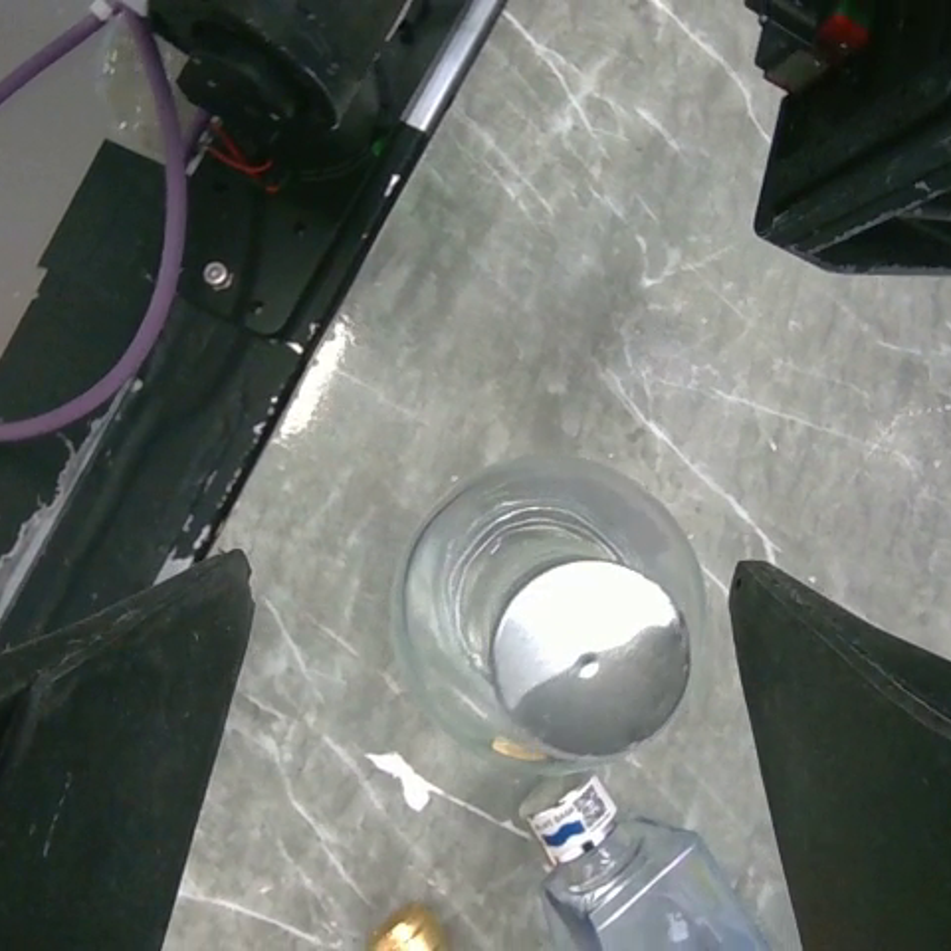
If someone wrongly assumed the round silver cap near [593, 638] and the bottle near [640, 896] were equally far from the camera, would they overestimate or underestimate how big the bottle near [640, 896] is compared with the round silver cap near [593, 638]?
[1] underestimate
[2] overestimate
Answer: 1
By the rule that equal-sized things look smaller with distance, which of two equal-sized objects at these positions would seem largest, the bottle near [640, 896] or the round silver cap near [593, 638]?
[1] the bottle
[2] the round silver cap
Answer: 2
